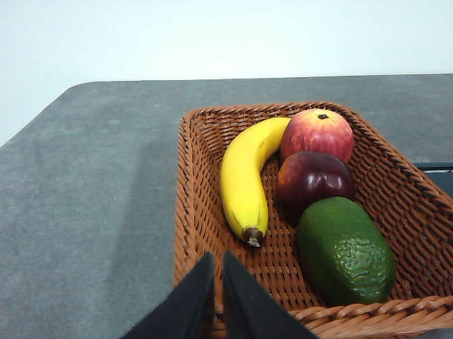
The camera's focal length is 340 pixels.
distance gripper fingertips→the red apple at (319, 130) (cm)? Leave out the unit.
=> 22.5
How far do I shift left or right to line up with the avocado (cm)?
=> right: 7.9
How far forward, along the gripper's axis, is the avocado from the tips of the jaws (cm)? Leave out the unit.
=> 7.7
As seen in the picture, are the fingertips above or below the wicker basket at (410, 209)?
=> below
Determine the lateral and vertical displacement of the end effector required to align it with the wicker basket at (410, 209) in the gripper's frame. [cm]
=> right: 14.9 and down: 4.5
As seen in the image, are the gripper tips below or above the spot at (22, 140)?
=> below
